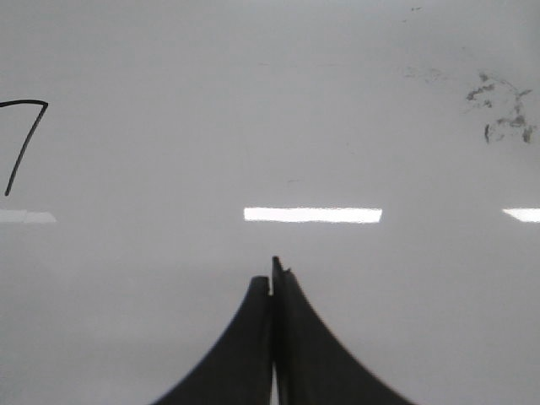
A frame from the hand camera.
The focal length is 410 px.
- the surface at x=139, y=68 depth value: 350 mm
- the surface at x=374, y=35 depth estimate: 347 mm
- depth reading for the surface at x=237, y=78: 347 mm
